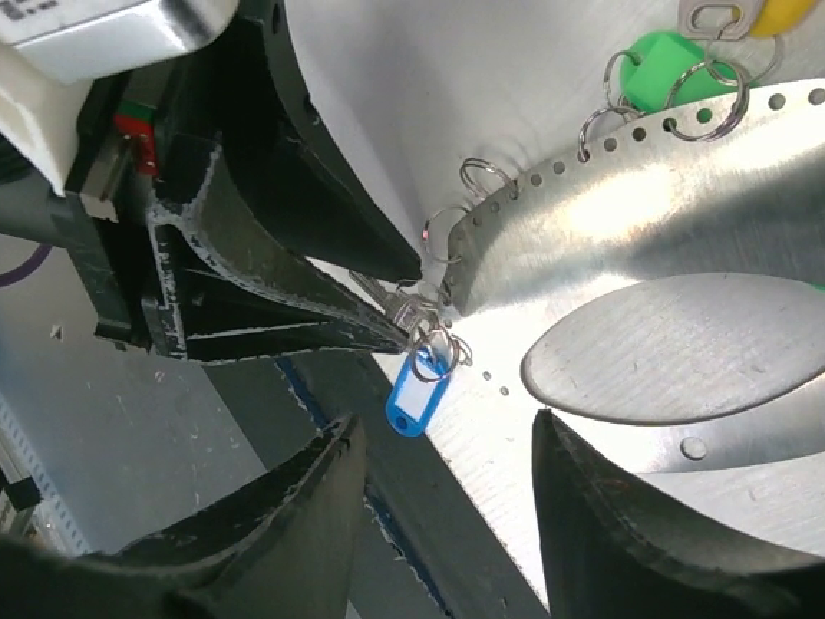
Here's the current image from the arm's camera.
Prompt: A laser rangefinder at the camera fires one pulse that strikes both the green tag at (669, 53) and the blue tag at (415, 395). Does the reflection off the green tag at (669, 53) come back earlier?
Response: Yes.

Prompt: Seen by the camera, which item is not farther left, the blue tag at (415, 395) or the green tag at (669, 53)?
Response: The green tag.

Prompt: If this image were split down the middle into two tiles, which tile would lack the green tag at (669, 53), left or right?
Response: Left.

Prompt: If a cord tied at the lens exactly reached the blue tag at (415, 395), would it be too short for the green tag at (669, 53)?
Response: No.

